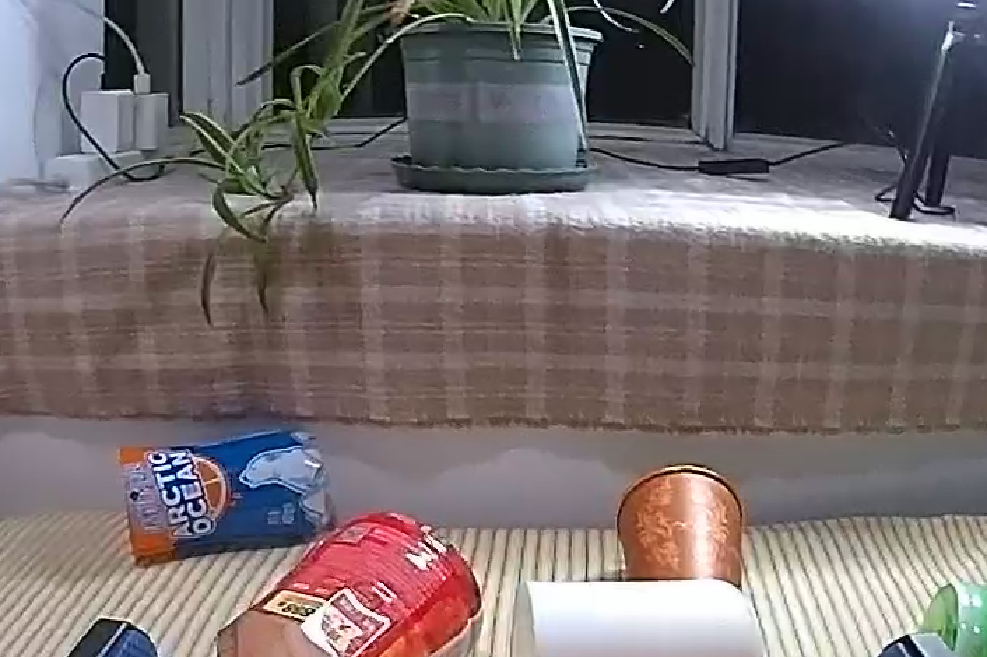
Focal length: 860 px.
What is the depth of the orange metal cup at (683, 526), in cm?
44.7
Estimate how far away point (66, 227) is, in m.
0.486
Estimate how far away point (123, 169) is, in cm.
63.8
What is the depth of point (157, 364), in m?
0.511
